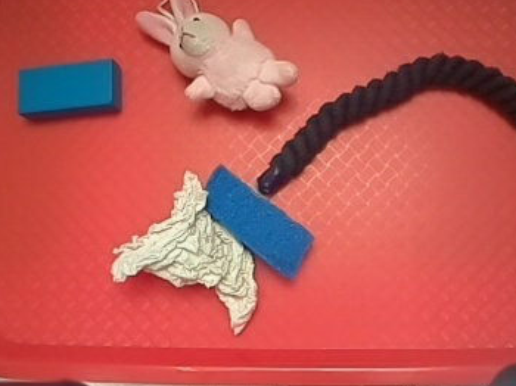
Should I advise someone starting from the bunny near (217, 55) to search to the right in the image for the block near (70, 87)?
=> No
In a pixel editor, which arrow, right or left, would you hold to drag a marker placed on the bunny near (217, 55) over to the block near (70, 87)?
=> Left
